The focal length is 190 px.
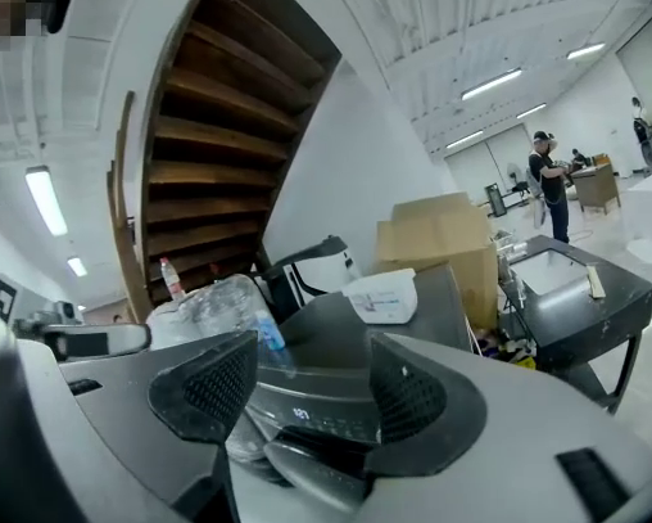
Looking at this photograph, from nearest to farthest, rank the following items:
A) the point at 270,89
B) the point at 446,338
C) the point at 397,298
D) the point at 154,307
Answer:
the point at 446,338 → the point at 397,298 → the point at 270,89 → the point at 154,307

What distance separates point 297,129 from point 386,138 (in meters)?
0.777

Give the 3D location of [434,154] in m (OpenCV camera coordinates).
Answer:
(3.367, -3.140, 4.989)

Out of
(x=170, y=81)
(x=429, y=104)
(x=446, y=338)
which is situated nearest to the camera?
(x=446, y=338)

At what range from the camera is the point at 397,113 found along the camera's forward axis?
1.563 metres

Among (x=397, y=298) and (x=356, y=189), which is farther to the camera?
(x=356, y=189)

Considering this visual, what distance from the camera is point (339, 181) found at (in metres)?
1.594

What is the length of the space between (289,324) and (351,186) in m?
1.294

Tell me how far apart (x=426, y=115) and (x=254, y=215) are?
3.693 meters

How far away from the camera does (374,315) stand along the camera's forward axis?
42.8 cm

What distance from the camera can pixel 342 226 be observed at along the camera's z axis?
169.6cm

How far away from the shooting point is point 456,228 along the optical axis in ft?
2.691

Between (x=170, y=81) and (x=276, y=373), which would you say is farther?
(x=170, y=81)

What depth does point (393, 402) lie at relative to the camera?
7.8cm

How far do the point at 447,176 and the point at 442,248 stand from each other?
584.5 cm

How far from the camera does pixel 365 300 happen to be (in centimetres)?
42.8

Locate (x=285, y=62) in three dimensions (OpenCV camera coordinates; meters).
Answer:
(-0.264, -1.421, 0.949)

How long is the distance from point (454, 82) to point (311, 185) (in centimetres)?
303.8

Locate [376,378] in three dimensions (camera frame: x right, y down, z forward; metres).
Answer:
(0.025, 0.058, 0.089)

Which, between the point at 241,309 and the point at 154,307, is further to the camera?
the point at 154,307

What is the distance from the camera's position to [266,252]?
2.148 metres

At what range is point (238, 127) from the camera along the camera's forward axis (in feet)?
3.652

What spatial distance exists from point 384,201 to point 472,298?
3.332ft
